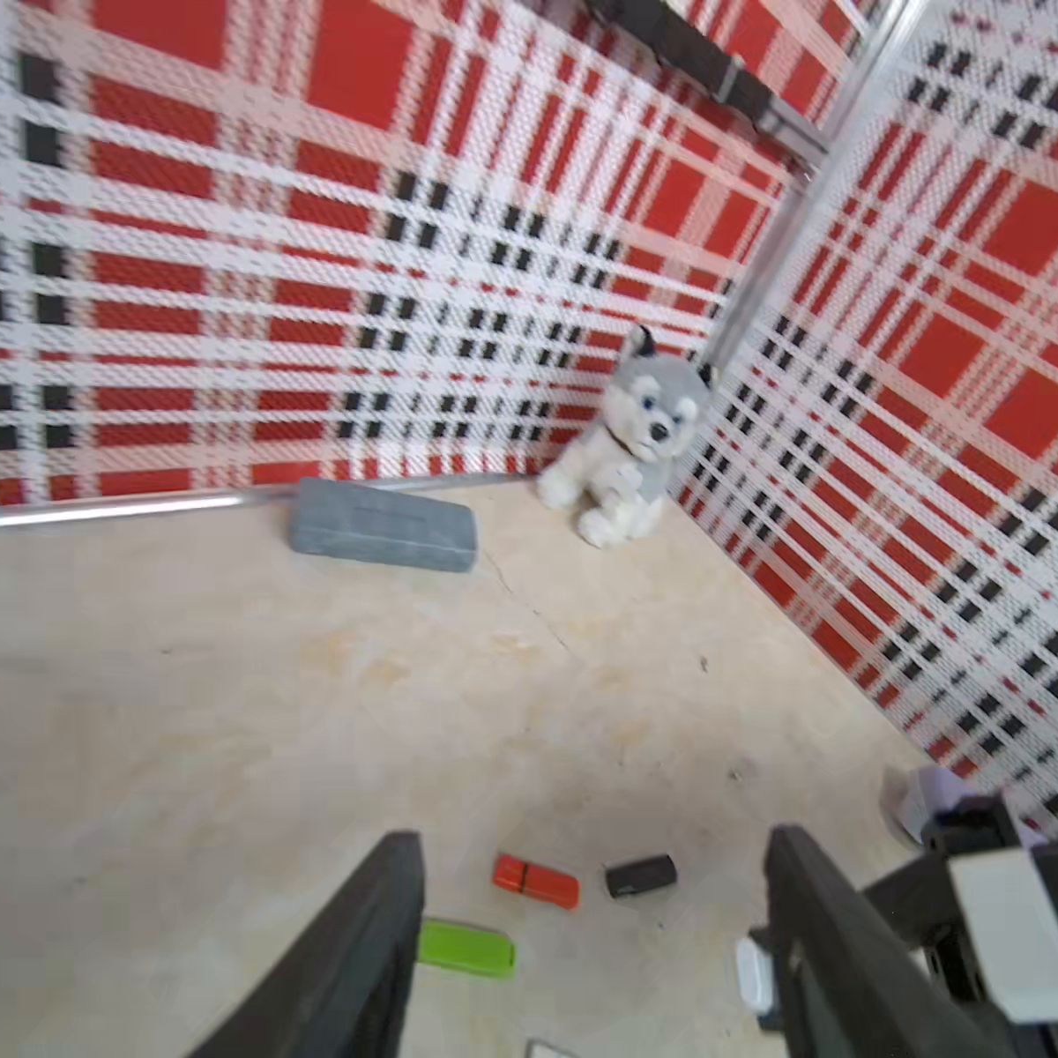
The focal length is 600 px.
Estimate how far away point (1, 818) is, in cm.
30.7
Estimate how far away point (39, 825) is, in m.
0.311
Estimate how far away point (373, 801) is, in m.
0.390
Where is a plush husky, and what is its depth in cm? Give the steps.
Position in the image: (614, 465)
Opposite edges: (578, 532), (684, 360)
Span in the image = √((684 - 578)² + (532 - 360)²) = 202 px
Real span ≈ 21.9 cm
Distance from the camera = focal length · real span / span in the image = 600 · 21.9 / 202 = 65.0 cm
